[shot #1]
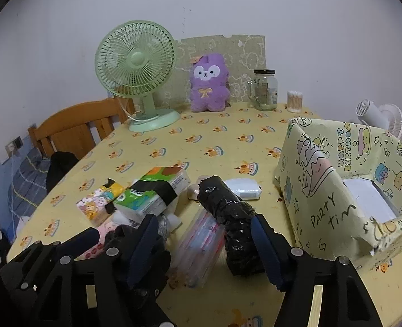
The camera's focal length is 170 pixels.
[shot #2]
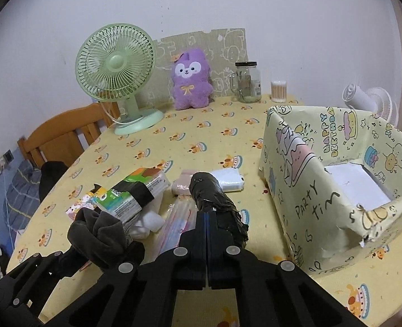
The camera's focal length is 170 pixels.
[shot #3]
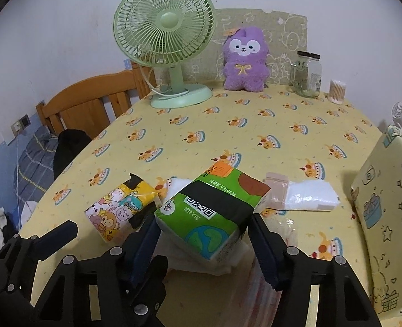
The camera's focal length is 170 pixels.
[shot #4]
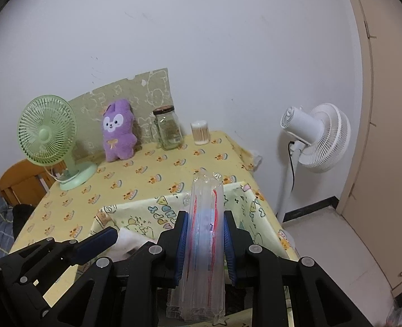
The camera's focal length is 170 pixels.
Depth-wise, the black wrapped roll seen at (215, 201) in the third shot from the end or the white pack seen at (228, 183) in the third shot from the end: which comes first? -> black wrapped roll
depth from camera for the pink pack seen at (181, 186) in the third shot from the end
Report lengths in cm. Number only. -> 22.3
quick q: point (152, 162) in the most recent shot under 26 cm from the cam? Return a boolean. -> false
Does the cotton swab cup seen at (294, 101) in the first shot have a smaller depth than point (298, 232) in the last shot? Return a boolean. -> true
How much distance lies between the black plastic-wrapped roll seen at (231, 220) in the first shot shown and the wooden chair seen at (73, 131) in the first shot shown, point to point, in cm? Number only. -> 99.2
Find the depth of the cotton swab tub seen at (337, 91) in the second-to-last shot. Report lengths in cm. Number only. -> 37.3
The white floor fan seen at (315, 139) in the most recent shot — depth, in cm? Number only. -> 54.0
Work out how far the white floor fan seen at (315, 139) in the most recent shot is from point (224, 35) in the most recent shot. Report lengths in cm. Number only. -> 51.7
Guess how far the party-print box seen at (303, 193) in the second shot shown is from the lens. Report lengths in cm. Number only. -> 9.8
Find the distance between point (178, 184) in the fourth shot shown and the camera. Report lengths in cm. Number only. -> 39.9
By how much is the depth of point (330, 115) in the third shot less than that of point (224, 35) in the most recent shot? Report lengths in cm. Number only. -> 19.9
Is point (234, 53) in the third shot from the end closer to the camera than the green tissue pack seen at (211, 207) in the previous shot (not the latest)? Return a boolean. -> false
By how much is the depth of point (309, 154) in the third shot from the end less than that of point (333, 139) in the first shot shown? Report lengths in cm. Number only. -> 7.4
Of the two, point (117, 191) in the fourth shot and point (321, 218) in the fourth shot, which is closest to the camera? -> point (117, 191) in the fourth shot
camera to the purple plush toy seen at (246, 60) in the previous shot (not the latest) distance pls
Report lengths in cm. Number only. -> 41.6
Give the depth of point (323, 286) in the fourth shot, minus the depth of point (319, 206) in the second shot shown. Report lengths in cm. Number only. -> -3.3
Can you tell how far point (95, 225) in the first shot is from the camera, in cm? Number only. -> 19.3
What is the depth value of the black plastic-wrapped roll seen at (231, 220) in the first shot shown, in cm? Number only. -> 14.2
